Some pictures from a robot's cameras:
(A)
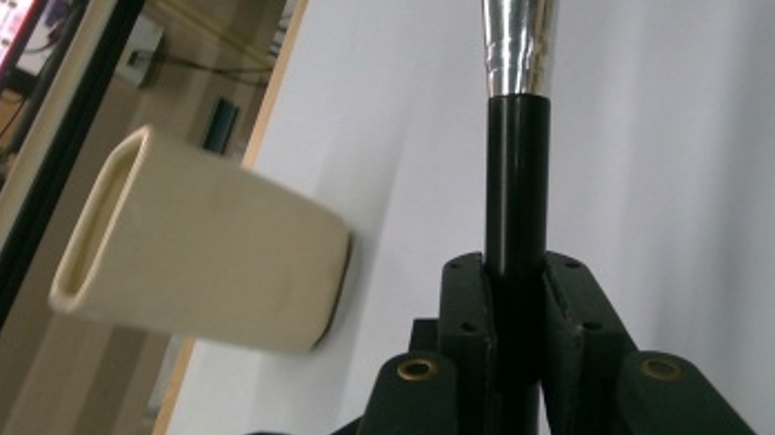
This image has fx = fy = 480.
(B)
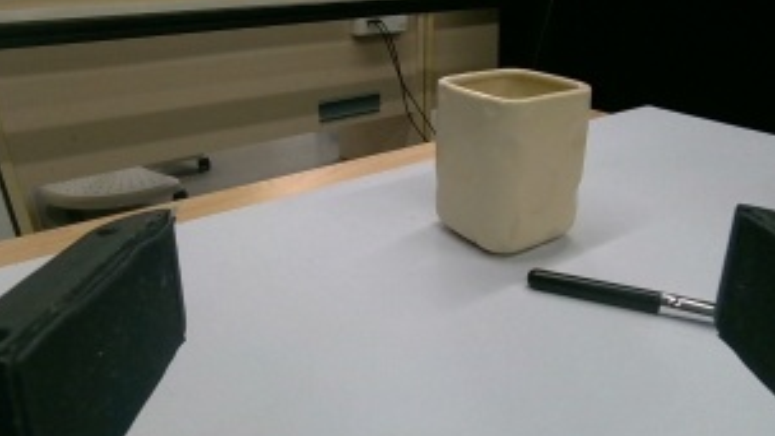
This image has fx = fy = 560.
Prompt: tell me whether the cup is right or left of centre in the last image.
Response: right

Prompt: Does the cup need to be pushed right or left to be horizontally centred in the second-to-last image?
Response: right

